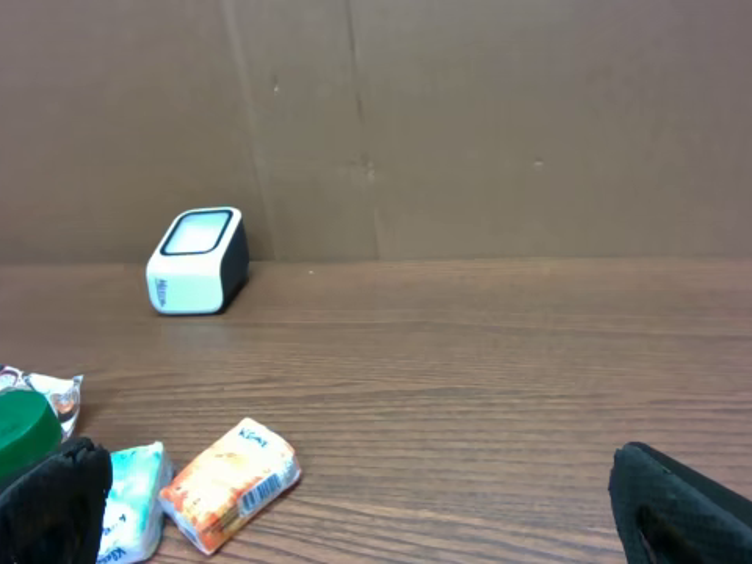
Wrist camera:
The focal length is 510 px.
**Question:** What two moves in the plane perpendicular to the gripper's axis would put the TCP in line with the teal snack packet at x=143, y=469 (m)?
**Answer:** Left by 0.145 m and down by 0.171 m

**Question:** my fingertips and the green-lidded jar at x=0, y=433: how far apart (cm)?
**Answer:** 28.4 cm

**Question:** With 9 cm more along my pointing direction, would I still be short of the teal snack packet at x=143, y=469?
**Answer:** Yes

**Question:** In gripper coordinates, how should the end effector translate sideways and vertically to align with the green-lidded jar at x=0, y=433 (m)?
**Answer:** Left by 0.208 m and down by 0.125 m

